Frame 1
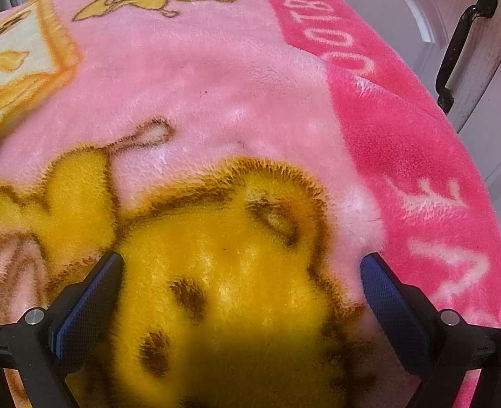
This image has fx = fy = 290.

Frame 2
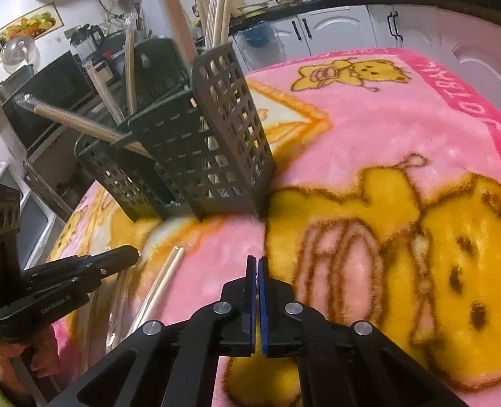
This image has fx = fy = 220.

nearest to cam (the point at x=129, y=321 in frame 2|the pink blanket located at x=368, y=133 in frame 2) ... The point at x=129, y=321 in frame 2
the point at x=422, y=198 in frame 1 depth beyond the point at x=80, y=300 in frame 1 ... 1.2 inches
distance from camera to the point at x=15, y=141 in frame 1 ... 4.7 inches
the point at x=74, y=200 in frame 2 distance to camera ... 34.2 inches
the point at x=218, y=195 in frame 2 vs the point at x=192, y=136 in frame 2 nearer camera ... The point at x=192, y=136 in frame 2
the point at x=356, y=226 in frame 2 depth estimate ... 5.2 inches
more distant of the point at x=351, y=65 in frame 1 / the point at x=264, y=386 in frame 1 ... The point at x=351, y=65 in frame 1
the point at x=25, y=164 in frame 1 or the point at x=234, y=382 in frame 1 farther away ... The point at x=25, y=164 in frame 1
